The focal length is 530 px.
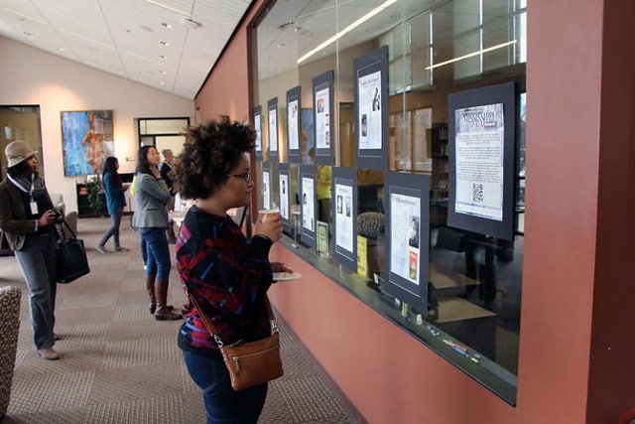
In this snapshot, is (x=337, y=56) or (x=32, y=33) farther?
(x=32, y=33)

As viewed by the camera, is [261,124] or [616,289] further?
[261,124]

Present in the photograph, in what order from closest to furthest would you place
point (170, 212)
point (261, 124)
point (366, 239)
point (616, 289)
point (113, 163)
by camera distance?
point (616, 289)
point (366, 239)
point (261, 124)
point (170, 212)
point (113, 163)

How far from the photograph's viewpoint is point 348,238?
2777mm

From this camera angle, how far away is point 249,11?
16.2ft

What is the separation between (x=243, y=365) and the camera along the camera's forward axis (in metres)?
1.64

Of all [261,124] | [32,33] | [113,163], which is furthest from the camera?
[32,33]

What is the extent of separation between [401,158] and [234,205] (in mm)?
823

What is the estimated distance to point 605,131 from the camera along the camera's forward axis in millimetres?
1152

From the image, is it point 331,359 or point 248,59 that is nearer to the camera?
point 331,359

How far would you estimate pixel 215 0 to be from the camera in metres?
4.84

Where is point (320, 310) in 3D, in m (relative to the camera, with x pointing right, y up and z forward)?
(0.02, -0.62, 3.31)

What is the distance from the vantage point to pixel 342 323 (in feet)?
9.56

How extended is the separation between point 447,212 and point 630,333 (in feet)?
2.37

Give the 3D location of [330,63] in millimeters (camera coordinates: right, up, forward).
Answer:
(77, 857, 3049)

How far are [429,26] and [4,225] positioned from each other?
2837 millimetres

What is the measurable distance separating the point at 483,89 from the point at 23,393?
127 inches

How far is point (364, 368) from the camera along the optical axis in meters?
2.63

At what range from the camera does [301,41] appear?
3.81 meters

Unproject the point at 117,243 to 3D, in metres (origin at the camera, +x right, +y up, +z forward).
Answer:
(-3.07, -0.49, 8.12)

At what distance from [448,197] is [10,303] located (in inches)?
95.8

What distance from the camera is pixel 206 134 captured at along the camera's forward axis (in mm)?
1703

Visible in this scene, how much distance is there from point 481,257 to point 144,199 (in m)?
2.94
